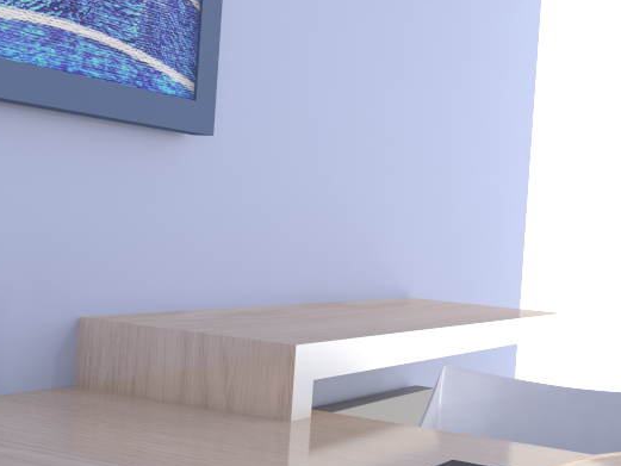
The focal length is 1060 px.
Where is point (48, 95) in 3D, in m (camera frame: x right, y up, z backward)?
(-0.42, 0.22, -1.75)

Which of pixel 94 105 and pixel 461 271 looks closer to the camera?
pixel 94 105

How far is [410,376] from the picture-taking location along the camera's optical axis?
10.0 ft

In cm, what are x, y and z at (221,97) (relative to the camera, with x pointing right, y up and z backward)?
(-18, 28, -224)

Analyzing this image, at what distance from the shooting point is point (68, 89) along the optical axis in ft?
5.86

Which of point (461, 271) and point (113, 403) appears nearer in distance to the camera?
point (113, 403)

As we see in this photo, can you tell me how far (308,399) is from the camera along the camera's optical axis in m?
1.73

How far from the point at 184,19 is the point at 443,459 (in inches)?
39.3

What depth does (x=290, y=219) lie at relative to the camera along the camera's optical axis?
97.9 inches

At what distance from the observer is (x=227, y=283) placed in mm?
2298

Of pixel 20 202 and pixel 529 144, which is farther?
pixel 529 144

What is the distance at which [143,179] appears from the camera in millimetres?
2058

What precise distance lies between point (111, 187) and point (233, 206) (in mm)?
371

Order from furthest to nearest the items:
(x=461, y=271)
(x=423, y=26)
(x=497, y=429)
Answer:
(x=461, y=271), (x=423, y=26), (x=497, y=429)

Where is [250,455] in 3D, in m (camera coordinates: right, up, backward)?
(-0.08, -0.30, -1.43)

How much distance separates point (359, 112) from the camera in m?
2.72

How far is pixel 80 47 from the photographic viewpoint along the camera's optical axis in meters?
1.81

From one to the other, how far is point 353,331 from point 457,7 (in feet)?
5.05

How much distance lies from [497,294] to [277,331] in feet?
6.07

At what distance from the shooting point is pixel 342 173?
2.67 m

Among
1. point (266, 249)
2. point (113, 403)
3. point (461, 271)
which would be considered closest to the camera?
point (113, 403)

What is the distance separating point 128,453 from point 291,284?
3.68 ft

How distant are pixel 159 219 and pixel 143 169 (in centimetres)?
11
